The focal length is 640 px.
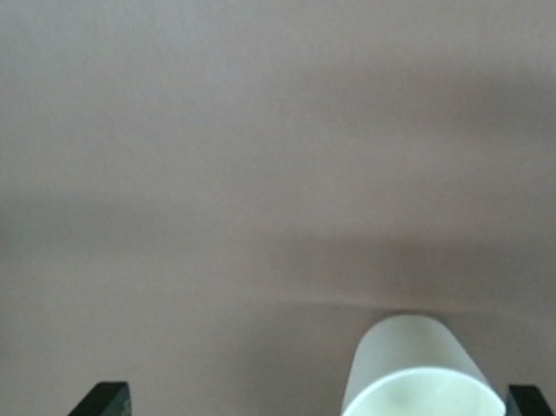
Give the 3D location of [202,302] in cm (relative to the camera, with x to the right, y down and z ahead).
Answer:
(-3.9, 4.9, 34.7)

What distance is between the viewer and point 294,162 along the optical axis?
1.065 feet

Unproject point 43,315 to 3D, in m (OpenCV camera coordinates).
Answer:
(-0.123, 0.056, 0.357)

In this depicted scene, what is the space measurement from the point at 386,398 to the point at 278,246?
104 mm

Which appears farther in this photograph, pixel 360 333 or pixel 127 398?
pixel 360 333

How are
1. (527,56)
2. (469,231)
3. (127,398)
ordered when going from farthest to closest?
1. (469,231)
2. (527,56)
3. (127,398)

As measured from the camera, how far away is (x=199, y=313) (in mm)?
349

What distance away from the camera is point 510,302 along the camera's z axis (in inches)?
13.03

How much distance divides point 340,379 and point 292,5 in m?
0.20

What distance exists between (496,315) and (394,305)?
0.06m

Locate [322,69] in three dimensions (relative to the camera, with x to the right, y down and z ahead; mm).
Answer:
(22, -69, 312)

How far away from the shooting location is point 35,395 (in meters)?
0.37

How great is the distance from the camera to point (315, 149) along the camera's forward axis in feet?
1.06

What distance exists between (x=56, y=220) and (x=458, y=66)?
0.720 ft

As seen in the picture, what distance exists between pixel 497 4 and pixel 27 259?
274 millimetres

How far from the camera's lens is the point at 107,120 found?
0.33 meters

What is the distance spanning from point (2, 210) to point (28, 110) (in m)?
0.05

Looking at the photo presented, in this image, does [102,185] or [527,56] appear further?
[102,185]

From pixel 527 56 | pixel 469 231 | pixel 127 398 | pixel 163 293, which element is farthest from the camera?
pixel 163 293

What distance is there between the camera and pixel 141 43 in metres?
0.32

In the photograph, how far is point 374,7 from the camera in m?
0.30

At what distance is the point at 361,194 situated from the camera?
32.5 cm

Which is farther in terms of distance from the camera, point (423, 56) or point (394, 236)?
point (394, 236)
